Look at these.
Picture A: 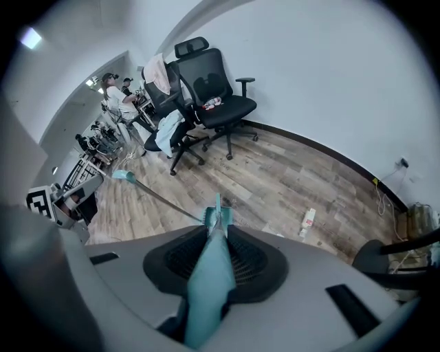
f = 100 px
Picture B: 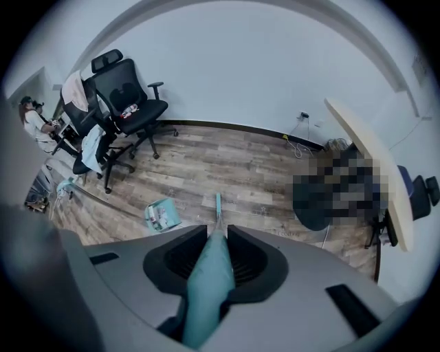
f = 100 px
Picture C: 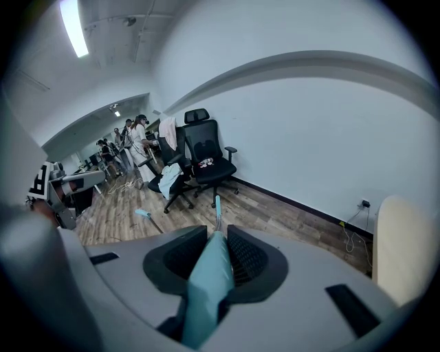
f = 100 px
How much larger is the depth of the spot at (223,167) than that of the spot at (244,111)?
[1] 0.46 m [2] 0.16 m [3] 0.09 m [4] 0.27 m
4
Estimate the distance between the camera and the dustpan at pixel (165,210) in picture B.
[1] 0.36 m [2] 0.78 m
2
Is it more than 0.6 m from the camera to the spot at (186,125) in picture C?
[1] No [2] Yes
2
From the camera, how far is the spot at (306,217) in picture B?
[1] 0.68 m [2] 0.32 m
1
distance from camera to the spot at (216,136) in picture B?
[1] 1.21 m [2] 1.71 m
1
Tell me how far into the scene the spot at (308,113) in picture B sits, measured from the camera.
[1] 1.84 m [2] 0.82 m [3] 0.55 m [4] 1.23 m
2
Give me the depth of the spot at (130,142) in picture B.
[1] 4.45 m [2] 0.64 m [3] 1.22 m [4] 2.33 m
3
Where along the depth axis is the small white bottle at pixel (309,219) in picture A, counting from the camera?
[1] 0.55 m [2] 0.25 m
1
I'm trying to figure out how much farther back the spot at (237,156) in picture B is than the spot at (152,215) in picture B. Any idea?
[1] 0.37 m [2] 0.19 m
1
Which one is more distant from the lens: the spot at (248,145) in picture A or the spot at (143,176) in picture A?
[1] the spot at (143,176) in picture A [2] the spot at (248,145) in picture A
1
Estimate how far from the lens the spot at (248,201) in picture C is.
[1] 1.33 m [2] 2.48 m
1
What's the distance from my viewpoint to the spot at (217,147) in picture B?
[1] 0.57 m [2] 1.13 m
2
